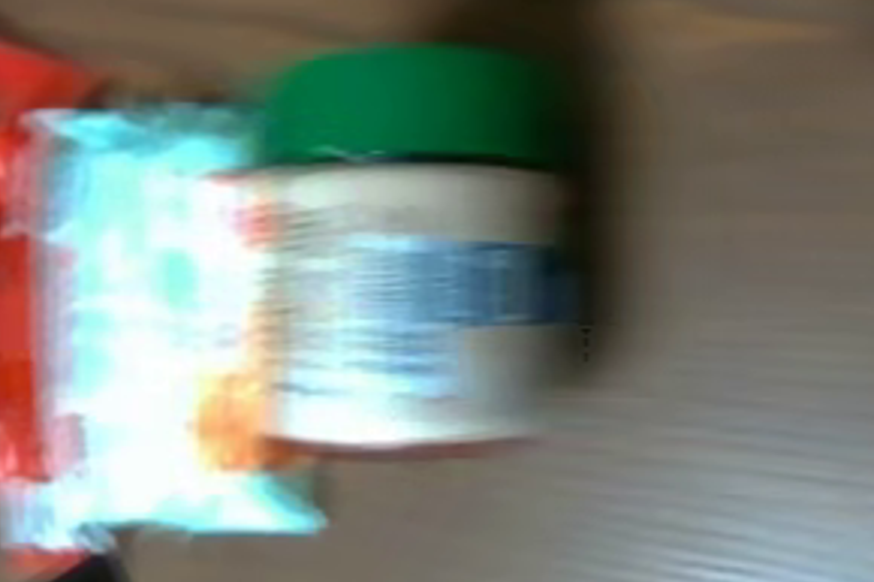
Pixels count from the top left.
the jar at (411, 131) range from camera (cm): 20
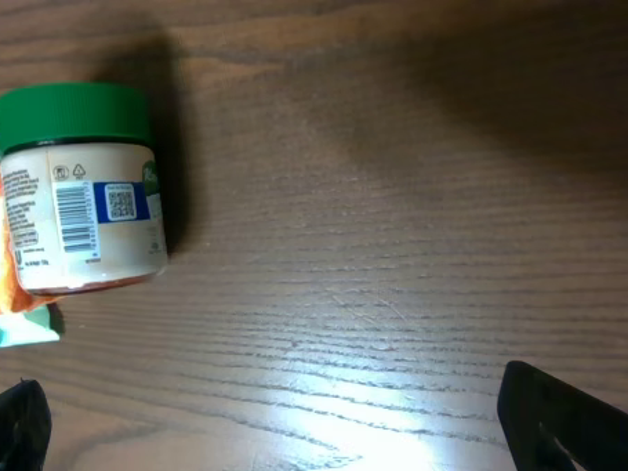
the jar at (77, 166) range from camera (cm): 18
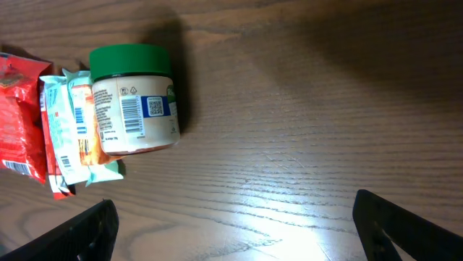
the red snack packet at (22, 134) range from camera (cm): 29
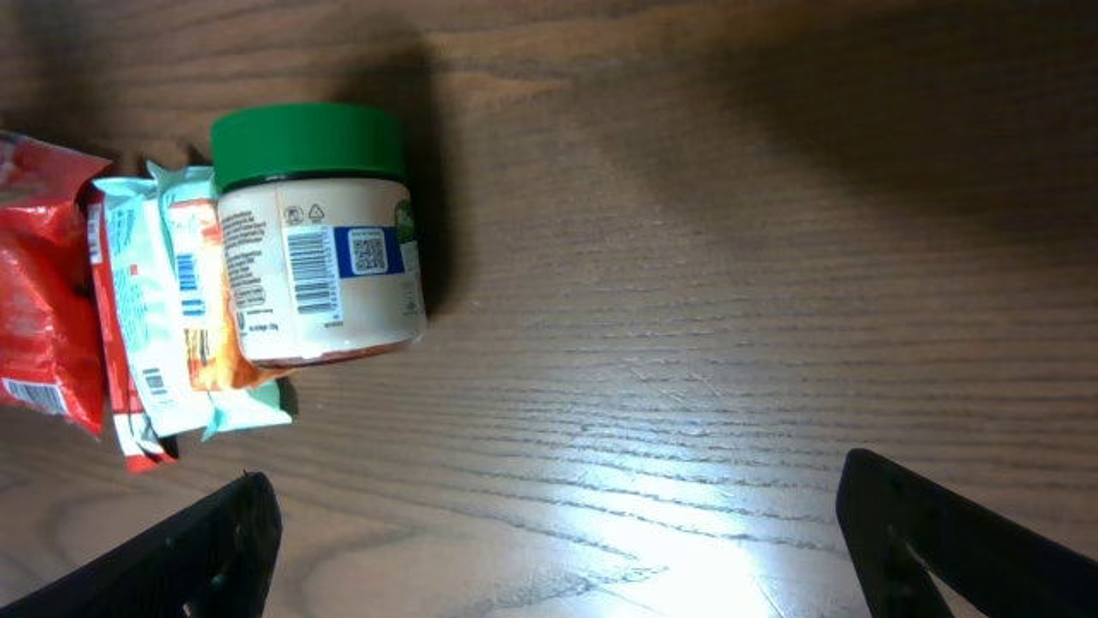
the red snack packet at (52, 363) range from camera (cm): 29
